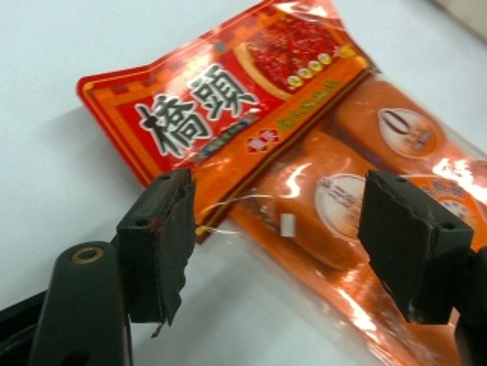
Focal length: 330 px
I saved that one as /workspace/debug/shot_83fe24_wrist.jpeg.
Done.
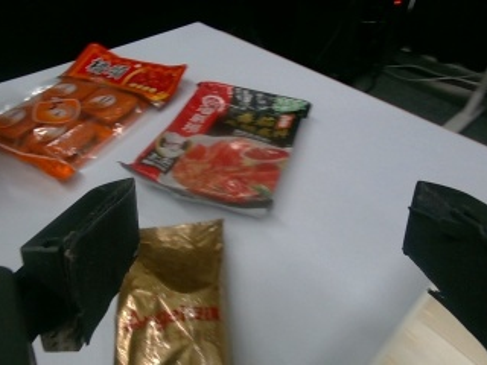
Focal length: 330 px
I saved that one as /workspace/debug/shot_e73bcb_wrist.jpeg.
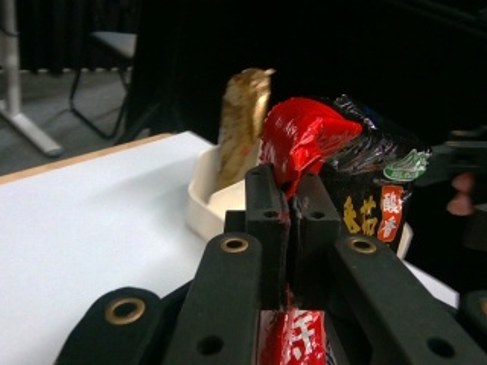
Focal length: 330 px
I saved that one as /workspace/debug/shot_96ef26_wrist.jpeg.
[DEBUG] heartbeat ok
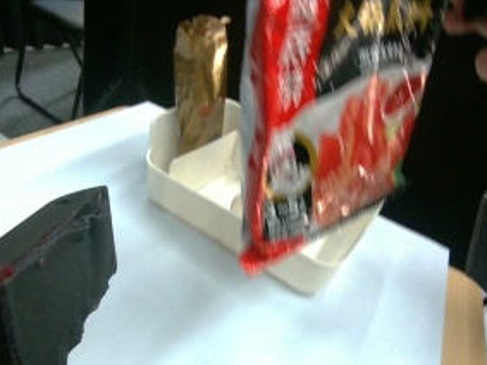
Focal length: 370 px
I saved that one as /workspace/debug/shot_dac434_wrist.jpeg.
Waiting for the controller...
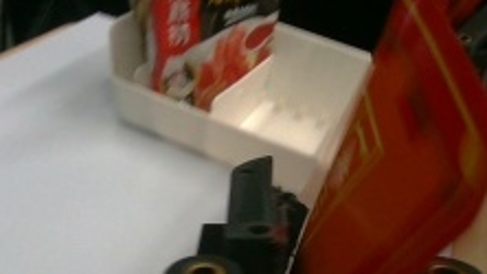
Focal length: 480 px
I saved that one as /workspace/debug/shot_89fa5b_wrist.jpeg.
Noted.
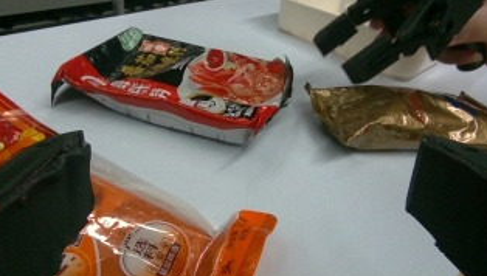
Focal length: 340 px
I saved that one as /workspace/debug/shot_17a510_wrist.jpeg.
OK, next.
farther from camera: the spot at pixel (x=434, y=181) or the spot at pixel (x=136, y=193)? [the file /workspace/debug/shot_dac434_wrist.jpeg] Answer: The spot at pixel (x=434, y=181).
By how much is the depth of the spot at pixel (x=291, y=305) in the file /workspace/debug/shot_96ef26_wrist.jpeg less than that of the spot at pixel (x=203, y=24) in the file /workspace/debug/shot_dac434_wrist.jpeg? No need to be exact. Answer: 0.29 m.
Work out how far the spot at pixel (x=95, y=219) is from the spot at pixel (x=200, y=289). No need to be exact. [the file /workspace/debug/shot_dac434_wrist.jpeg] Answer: 0.27 m.
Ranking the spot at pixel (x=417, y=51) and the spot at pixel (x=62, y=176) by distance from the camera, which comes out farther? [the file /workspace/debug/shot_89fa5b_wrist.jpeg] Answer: The spot at pixel (x=62, y=176).
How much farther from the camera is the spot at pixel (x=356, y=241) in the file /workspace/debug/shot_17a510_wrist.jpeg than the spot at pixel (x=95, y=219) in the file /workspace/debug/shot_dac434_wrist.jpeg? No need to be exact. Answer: 0.14 m.
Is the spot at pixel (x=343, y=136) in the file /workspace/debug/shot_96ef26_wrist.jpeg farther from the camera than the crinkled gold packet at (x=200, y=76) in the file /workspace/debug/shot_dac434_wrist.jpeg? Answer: No.
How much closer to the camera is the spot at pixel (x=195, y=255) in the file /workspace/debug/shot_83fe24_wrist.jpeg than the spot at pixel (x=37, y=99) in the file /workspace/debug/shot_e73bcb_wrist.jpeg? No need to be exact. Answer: 0.27 m.
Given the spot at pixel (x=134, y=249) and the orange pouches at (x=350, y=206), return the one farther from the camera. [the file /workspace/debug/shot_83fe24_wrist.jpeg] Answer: The orange pouches at (x=350, y=206).
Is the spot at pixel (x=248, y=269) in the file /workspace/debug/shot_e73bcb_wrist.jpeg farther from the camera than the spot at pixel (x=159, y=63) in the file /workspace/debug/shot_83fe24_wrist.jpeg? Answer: Yes.
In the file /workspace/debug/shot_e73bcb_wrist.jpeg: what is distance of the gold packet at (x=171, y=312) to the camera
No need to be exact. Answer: 0.23 m.
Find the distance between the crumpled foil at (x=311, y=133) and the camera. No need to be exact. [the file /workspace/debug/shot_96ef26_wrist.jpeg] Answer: 0.10 m.
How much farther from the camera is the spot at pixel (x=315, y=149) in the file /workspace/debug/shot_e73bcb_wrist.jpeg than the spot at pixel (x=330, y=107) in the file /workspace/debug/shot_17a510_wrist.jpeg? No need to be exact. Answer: 0.09 m.
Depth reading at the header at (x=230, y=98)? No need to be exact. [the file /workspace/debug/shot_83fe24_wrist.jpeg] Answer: 0.18 m.
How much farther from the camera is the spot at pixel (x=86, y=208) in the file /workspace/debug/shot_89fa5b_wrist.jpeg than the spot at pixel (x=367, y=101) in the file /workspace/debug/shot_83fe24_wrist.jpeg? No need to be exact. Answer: 0.18 m.
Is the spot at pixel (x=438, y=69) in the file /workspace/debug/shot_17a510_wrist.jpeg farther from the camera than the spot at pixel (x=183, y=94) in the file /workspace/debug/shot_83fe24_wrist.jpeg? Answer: Yes.
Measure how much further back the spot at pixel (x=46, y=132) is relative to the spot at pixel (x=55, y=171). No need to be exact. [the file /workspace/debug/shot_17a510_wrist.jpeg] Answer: 0.18 m.
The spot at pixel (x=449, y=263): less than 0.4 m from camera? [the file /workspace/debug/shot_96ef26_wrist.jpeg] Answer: No.
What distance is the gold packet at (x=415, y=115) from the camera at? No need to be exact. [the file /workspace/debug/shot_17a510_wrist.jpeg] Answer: 0.29 m.
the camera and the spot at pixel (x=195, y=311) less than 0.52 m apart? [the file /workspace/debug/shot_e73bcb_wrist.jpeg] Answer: Yes.
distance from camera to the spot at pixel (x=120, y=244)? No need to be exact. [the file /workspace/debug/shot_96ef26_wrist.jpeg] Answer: 0.35 m.
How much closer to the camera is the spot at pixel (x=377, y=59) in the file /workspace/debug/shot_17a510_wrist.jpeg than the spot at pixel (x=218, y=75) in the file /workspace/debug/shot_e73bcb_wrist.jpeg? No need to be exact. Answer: 0.25 m.
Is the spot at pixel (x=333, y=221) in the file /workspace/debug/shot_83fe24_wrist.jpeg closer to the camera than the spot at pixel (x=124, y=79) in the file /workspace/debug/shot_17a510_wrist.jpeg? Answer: Yes.
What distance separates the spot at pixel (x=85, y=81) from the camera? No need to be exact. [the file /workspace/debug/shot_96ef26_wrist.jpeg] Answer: 2.24 m.
